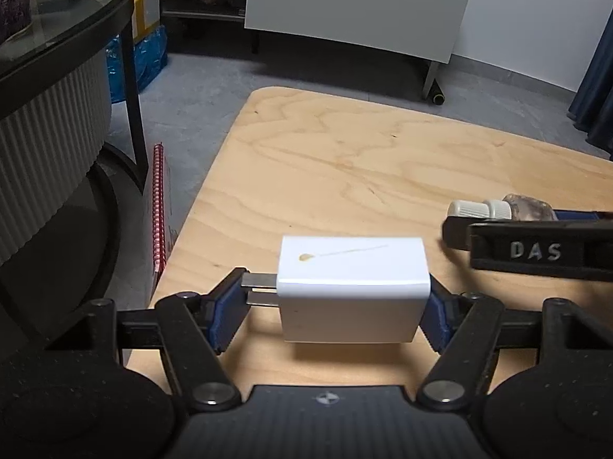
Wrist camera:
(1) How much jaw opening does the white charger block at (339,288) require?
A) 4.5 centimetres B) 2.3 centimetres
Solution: A
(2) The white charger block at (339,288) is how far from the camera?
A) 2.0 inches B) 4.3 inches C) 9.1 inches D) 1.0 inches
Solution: B
